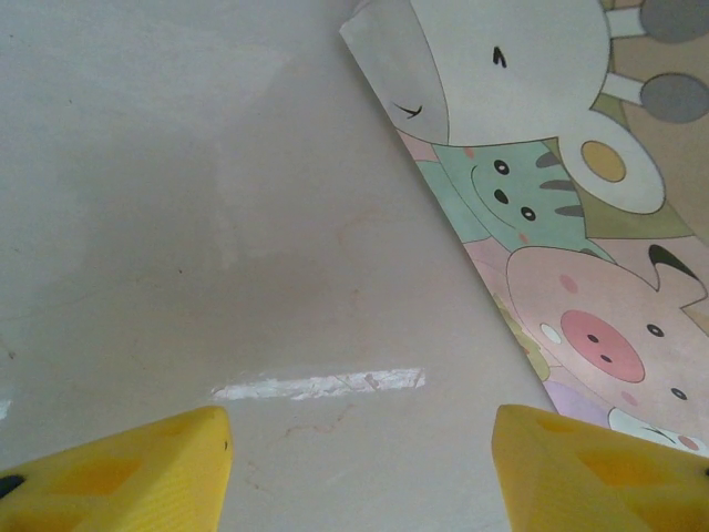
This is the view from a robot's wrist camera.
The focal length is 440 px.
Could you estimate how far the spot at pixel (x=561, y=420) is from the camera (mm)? Roughly 81 millimetres.
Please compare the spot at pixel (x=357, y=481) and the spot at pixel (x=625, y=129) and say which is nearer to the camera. The spot at pixel (x=625, y=129).
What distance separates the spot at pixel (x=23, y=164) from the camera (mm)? Roughly 89 millimetres.
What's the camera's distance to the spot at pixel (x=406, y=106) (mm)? Roughly 109 millimetres.
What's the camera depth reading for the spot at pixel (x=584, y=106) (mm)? Roughly 72 millimetres.
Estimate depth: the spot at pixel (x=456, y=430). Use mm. Roughly 152 millimetres.
